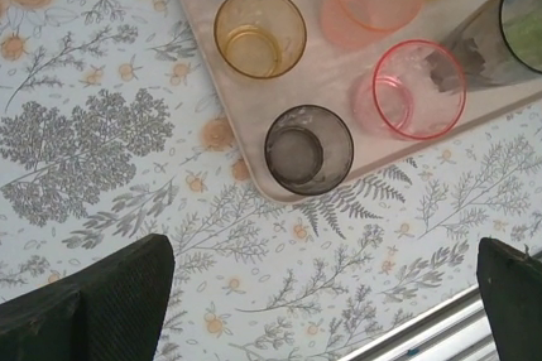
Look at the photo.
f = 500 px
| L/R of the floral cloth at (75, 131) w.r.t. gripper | left |
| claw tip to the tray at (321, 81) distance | 13.9 inches |
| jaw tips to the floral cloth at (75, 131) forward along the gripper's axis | 9.0 inches |
